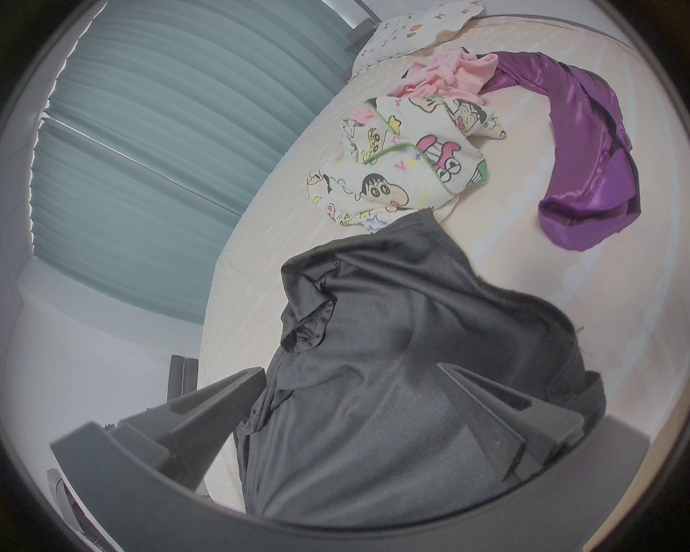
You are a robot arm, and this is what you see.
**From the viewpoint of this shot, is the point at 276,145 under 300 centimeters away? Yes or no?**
yes

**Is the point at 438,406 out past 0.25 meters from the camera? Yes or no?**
no

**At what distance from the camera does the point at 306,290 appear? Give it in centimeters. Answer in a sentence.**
The camera sees the point at 306,290 at a depth of 24.3 centimeters.

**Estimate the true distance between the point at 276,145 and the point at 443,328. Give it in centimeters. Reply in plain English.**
Straight-line distance, the point at 276,145 to the point at 443,328: 155.1 centimeters.

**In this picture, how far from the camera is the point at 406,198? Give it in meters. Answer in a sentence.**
Measured from the camera, the point at 406,198 is 0.166 meters away.

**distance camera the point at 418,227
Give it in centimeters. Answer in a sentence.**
From the viewpoint of this photo, the point at 418,227 is 15.2 centimeters away.

